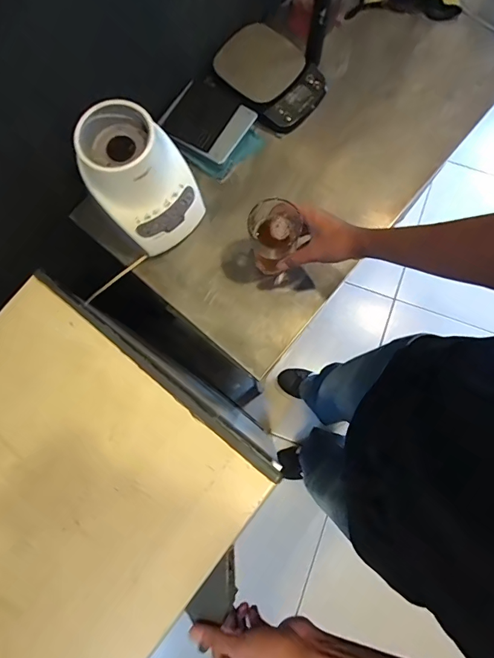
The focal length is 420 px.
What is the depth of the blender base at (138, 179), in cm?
64.9
